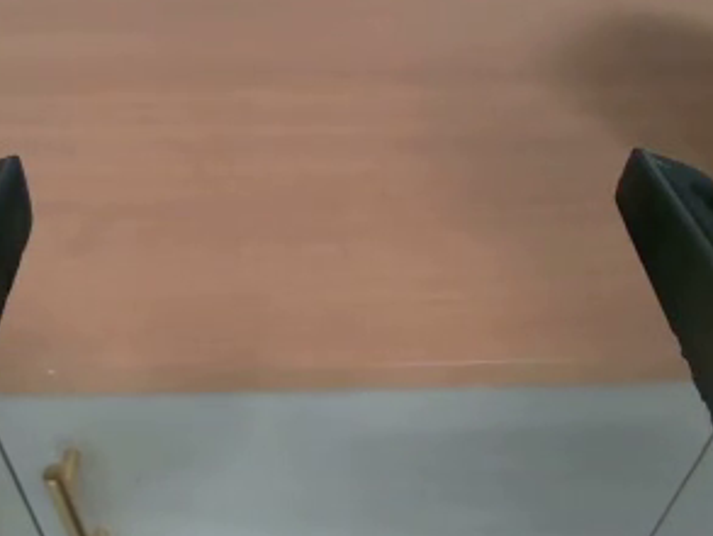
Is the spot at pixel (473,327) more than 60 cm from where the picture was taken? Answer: no
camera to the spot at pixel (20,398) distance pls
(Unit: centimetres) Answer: 34 cm
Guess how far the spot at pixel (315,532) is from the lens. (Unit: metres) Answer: 0.48 m
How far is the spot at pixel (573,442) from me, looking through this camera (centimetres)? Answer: 42 cm
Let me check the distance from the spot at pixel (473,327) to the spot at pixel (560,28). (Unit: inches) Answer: 12 in
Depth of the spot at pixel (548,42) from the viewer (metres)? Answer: 0.58 m
